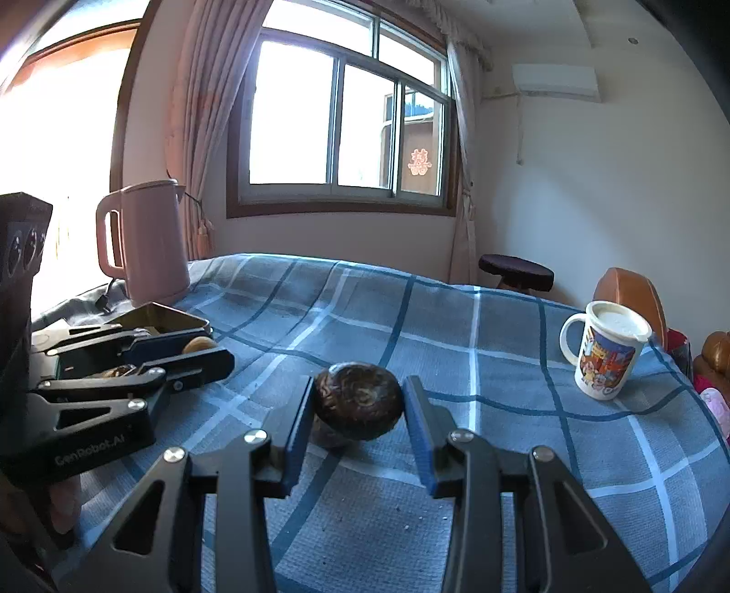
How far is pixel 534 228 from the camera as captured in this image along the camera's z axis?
1983mm

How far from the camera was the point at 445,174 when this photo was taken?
2091 mm

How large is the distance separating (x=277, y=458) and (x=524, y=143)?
8.985 feet

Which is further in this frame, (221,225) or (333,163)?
(333,163)

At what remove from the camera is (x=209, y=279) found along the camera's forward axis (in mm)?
499

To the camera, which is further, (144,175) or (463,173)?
(463,173)

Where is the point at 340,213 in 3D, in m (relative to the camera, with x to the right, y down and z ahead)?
(-0.091, -0.562, 1.521)

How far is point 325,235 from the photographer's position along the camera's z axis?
4.943 ft

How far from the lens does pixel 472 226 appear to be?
2252mm

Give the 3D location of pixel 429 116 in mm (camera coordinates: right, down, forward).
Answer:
(603, -1631, 1844)

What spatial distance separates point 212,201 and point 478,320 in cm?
115.9

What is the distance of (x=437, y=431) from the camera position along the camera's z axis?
0.08 metres

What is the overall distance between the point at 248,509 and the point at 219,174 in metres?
1.29

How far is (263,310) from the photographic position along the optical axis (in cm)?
41.2

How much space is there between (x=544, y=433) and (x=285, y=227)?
1.36 meters

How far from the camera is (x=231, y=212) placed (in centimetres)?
112.4

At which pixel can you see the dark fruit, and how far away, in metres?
(358, 400), 0.108 metres
